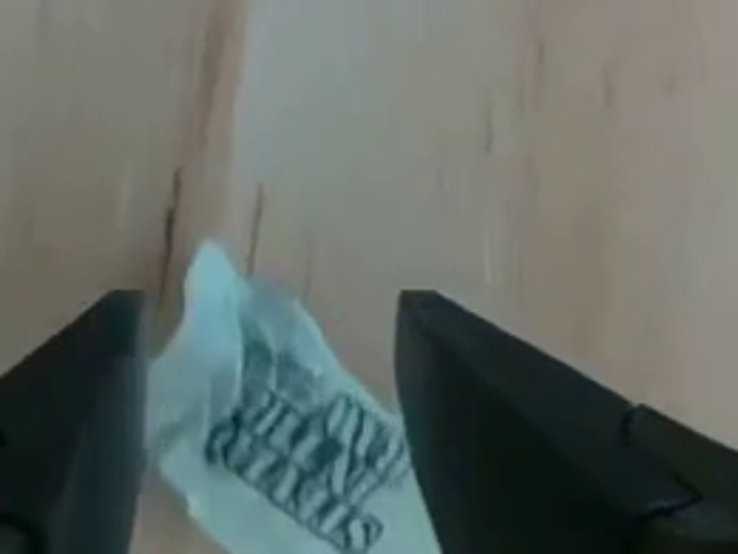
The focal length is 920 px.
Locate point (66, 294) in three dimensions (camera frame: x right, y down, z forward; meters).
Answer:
(-0.043, 0.003, 0.128)

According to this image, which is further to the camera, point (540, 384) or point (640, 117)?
point (640, 117)

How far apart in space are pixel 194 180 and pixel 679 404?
81 millimetres

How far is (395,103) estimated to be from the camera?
0.140 metres

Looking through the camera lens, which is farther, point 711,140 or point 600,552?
point 711,140

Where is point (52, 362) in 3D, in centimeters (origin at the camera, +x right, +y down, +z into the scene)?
(-2.9, 0.8, 8.3)

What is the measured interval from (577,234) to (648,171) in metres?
0.015

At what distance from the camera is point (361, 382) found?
0.456 ft

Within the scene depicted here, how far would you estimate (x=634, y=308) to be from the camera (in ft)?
0.492

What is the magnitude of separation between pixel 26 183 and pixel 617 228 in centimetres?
8.9

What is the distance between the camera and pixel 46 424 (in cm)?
7.1

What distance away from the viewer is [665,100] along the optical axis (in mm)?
151

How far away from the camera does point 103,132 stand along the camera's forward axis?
0.422ft

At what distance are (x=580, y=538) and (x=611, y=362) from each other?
0.076m

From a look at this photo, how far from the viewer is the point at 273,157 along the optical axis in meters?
0.135

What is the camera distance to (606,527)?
0.073 m

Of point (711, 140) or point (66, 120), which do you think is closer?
point (66, 120)
